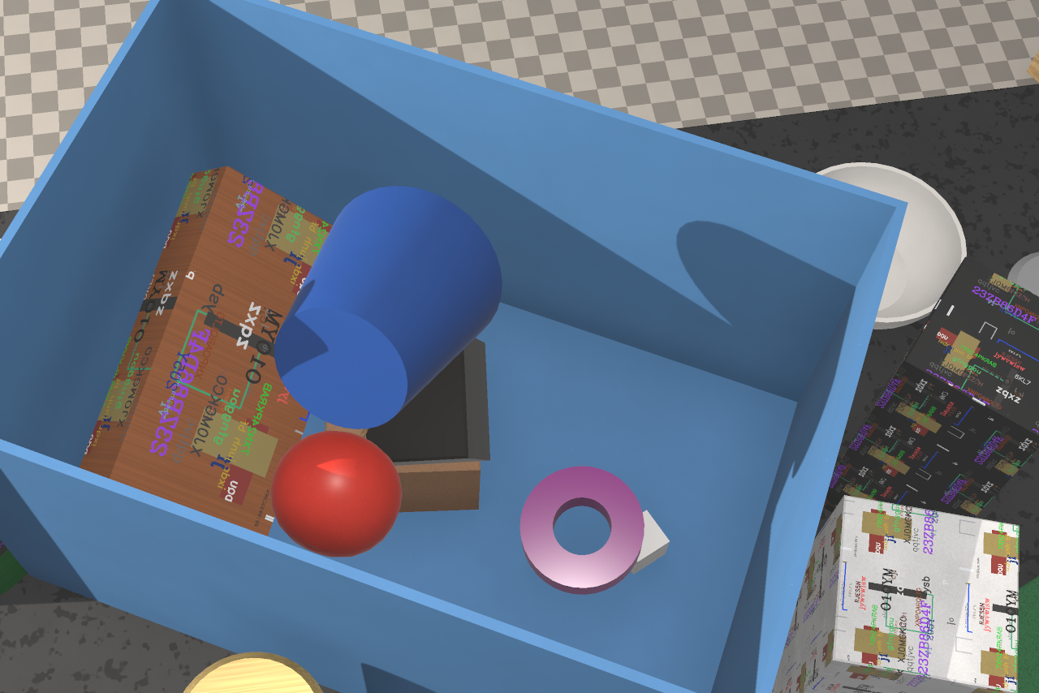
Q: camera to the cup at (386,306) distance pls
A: 24.2 in
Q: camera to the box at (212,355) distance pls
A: 29.3 in
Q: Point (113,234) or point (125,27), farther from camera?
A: point (125,27)
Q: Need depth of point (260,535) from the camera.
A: 23.2 in
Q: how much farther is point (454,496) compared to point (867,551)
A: 7.2 in
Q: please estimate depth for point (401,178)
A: 31.8 in
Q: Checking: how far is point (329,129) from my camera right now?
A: 31.1 in
